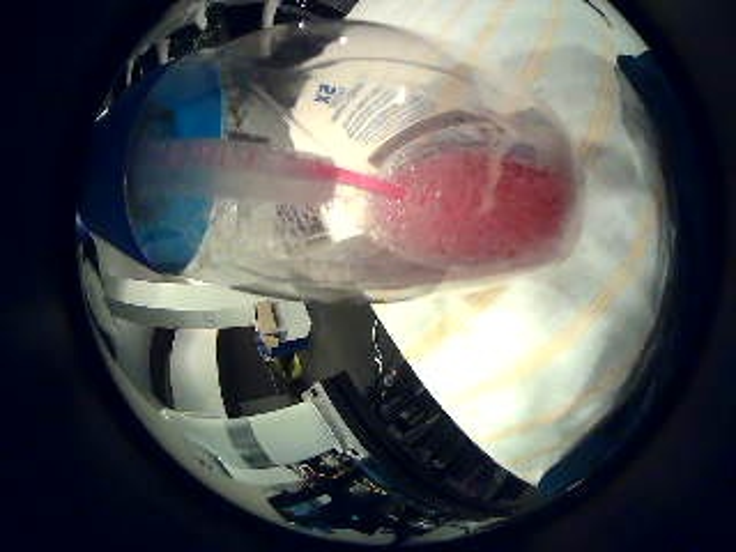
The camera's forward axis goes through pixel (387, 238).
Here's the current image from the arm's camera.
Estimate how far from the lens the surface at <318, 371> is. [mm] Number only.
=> 2050
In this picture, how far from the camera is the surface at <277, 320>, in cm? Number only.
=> 189.8
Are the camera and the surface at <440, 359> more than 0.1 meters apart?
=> Yep
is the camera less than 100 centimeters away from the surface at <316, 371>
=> Nope
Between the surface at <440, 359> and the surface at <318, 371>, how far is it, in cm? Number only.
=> 309.2
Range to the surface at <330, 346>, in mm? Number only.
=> 1776
